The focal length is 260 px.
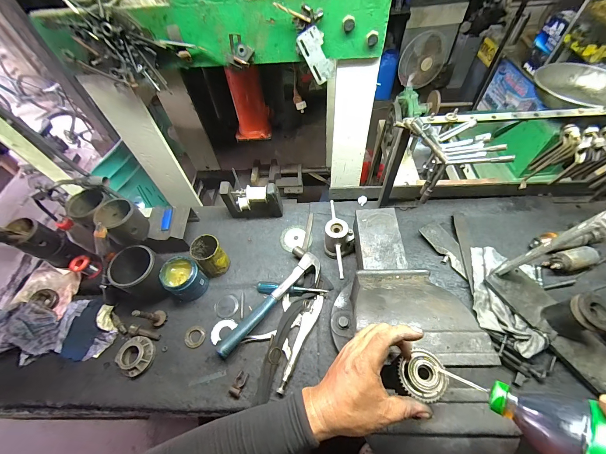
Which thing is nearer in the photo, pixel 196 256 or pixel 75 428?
pixel 196 256

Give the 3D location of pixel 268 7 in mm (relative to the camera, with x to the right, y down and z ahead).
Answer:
(-70, -448, 536)

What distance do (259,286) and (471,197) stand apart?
0.73 metres

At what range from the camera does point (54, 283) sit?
789 millimetres

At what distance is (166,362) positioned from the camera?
0.65 metres

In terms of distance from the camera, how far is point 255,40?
0.59 metres

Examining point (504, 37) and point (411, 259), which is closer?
point (411, 259)

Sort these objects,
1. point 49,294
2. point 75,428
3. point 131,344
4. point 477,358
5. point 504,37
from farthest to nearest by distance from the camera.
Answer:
point 504,37 → point 75,428 → point 49,294 → point 131,344 → point 477,358

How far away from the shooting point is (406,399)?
1.044ft

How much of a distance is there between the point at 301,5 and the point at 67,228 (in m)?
0.78

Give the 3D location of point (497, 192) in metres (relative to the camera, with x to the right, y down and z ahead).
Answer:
(0.620, -0.110, 0.839)

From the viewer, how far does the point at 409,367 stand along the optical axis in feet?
1.10

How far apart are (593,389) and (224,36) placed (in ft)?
3.59

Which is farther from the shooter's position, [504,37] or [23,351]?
[504,37]

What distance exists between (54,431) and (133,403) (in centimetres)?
110.0

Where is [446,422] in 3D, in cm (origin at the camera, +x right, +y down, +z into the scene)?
(18.4, 25.0, 33.6)

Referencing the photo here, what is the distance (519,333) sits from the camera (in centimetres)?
58.7

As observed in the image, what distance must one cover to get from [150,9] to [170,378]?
2.625 ft

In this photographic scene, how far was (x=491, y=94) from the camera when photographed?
1.45 meters

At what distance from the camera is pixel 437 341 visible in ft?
1.27

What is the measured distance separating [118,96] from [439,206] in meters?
1.01

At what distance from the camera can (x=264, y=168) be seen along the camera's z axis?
45.88 inches

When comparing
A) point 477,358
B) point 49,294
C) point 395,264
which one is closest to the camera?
point 477,358
